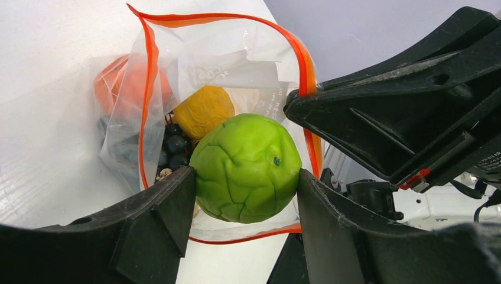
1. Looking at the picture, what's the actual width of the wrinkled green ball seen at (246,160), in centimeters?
Roughly 5.7 centimetres
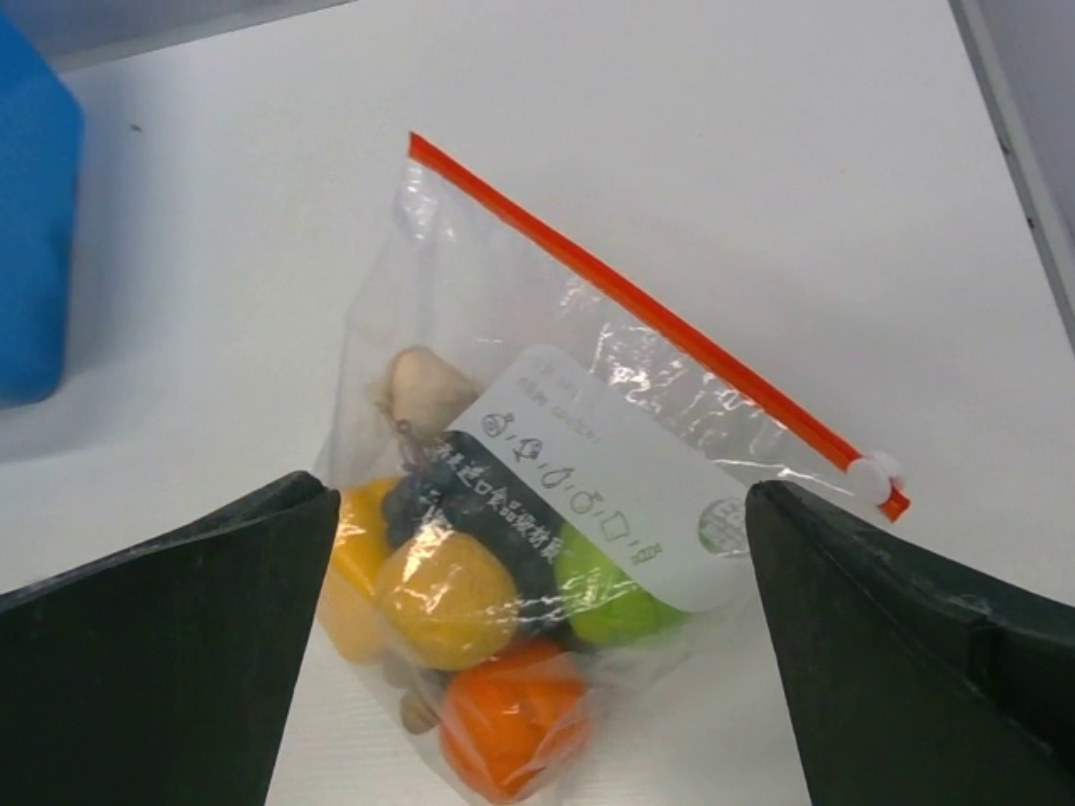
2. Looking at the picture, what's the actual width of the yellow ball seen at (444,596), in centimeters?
Roughly 5.3 centimetres
